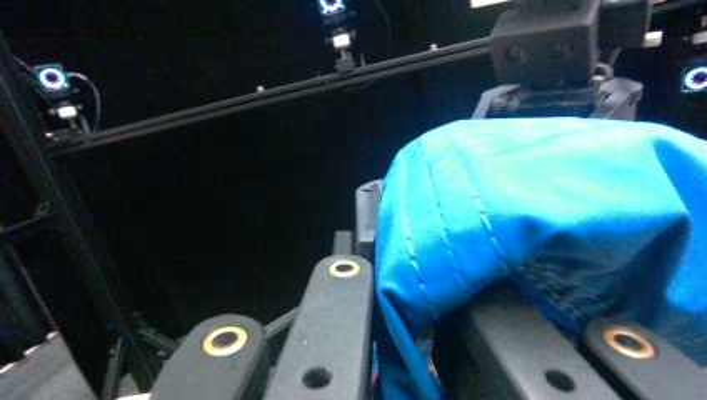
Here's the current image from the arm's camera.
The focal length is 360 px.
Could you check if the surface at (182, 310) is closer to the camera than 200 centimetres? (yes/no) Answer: yes
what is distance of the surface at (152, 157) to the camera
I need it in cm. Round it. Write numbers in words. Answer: one hundred nineteen centimetres
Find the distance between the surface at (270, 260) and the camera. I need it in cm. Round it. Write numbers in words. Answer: one hundred thirty-three centimetres
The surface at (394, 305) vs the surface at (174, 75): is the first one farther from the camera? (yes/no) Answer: no
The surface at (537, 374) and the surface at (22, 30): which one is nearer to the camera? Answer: the surface at (537, 374)
